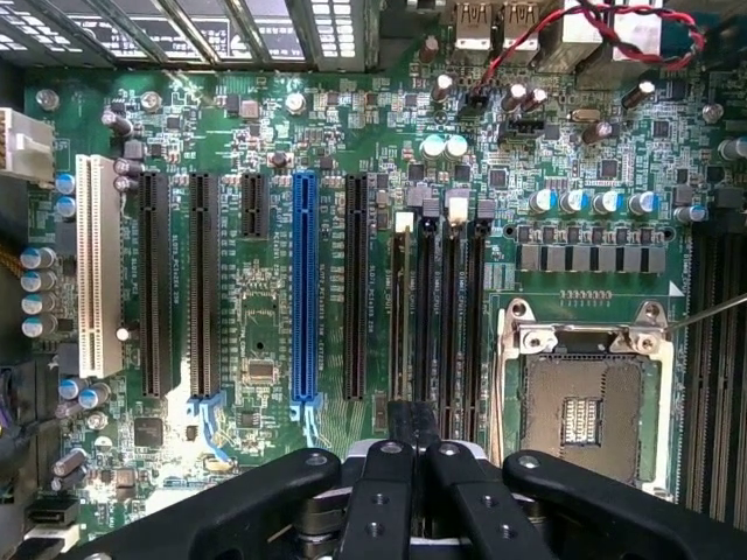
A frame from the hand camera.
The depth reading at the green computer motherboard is 177mm.
